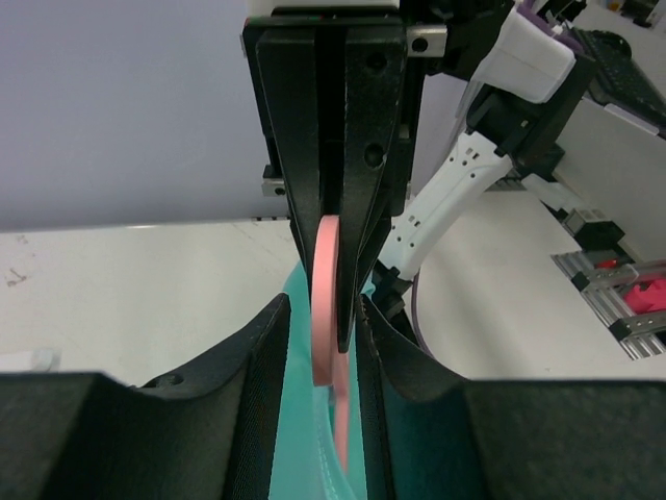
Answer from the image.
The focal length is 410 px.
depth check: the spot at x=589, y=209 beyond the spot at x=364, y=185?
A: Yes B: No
A
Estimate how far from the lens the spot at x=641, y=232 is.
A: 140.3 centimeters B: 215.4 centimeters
B
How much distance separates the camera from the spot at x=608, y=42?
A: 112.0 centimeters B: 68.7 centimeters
B
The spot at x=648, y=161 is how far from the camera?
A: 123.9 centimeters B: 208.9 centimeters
B
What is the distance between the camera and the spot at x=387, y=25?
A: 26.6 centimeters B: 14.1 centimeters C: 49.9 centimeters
B
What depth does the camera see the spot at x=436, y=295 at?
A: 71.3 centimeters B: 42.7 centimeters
A
